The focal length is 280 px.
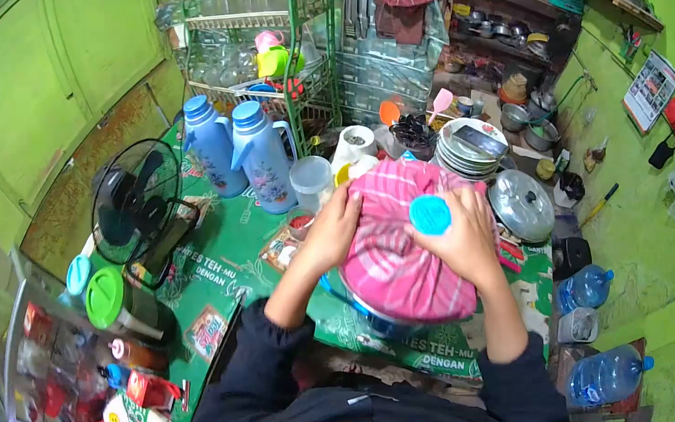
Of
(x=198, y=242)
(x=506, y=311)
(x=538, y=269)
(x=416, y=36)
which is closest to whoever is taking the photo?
(x=506, y=311)

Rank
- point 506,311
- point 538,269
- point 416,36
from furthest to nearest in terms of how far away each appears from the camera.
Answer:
point 538,269, point 416,36, point 506,311

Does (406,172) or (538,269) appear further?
(538,269)

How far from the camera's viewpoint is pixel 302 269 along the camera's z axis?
0.347m

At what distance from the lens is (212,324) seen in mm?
679

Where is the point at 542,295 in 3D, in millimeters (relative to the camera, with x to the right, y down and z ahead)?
(612, 264, 654)

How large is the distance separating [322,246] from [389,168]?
0.568 feet

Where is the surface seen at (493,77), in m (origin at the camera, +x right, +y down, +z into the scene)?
(1.731, -1.529, 2.555)

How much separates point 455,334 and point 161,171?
3.056ft

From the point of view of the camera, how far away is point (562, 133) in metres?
1.878

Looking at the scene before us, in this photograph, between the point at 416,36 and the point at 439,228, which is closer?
the point at 439,228

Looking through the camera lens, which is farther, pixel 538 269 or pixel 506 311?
pixel 538 269

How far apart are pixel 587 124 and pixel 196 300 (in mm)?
2696

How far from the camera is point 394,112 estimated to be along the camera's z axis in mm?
869

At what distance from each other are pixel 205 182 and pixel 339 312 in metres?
0.697

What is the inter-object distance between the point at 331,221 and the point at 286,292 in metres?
0.109

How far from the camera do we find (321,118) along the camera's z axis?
100.7 centimetres

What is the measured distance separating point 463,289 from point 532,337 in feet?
0.460

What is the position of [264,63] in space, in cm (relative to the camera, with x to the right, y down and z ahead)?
(-21.5, -40.5, 68.4)

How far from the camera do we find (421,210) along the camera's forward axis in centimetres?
36.5

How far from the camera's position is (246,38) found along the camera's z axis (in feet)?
2.917

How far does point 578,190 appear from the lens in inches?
60.50

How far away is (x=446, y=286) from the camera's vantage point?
1.114 ft
